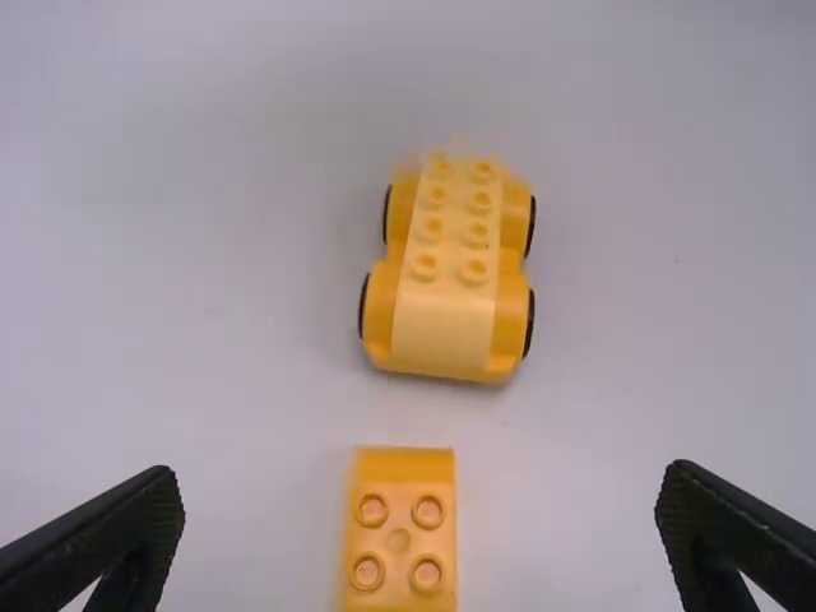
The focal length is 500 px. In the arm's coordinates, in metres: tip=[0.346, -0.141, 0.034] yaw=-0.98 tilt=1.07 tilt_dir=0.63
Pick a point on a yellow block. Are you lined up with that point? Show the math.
Yellow block: pixel (399, 531)
Going straight down, the gripper lands at: (433, 538)
Error right in the picture ≈ -0.009 m
Error up in the picture ≈ 0.003 m
Picture right, in the arm's axes = (cos(yaw), sin(yaw)) = (cos(-0.98), sin(-0.98)) = (0.557, -0.830)
Picture up, in the arm's axes = (-sin(yaw), cos(yaw)) = (0.830, 0.557)
Move = error right · picture right + error up · picture up = -0.009 · (0.557, -0.830) + 0.003 · (0.830, 0.557) = (-0.003, 0.009) m
New position = tip + move = (0.346, -0.141) + (-0.003, 0.009) = (0.343, -0.132) m
Distance to move = √((-0.003)² + 0.009²) = 0.009 m
Lined up (within 0.02 m)? 0.009 < 0.02, so yes
